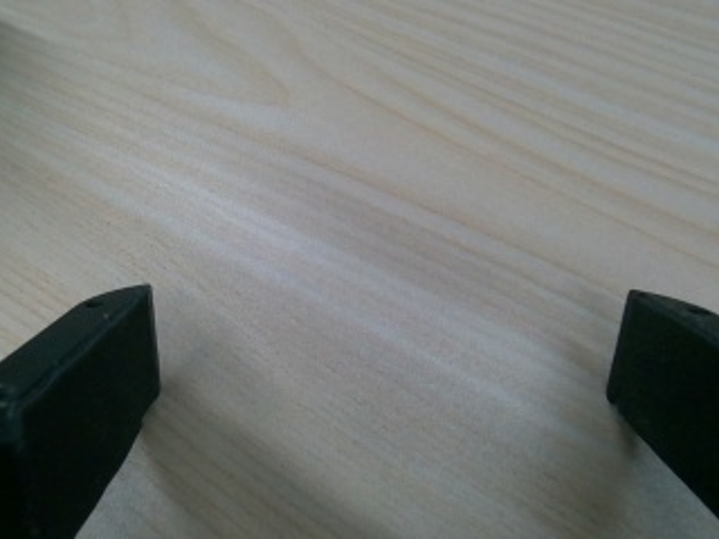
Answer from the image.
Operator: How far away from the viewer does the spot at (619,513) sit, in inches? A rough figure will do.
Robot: Estimated at 4in.
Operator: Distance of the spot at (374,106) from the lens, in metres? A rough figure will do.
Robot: The depth is 0.14m.
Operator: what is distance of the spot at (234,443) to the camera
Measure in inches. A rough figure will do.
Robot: Maybe 4in.
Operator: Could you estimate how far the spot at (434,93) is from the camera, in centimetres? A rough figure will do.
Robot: Around 14cm.
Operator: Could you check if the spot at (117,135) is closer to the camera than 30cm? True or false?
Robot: true
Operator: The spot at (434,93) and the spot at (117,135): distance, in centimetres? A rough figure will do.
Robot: Roughly 9cm in a straight line.
